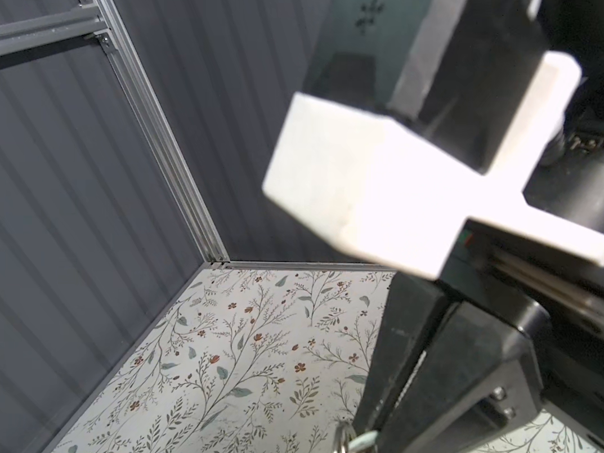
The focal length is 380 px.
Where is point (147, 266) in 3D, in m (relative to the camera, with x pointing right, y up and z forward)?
(-0.296, -0.076, 0.759)

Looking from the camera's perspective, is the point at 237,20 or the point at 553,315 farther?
the point at 237,20

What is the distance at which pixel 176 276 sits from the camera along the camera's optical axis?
32.43 inches

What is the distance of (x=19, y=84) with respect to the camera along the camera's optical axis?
57.9 centimetres

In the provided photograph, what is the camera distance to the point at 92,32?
66.8 centimetres

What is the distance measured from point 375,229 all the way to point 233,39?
643 millimetres

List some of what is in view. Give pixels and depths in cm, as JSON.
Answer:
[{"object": "mint-green tag", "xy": [362, 441], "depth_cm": 12.1}]

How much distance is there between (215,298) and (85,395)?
10.03 inches

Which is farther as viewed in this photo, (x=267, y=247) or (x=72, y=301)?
(x=267, y=247)

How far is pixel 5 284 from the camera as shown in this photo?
0.547 metres

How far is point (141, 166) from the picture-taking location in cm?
75.3

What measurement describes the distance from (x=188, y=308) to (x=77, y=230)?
8.64 inches

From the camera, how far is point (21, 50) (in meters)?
0.582

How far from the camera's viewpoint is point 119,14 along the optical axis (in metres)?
0.689

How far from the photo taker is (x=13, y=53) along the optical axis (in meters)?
0.573

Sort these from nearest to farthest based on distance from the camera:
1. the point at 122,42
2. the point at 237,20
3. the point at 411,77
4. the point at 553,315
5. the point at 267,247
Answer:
the point at 411,77, the point at 553,315, the point at 237,20, the point at 122,42, the point at 267,247

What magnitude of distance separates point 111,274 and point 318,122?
712 millimetres

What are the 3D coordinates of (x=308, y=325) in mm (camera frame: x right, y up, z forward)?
(13, -151, 602)
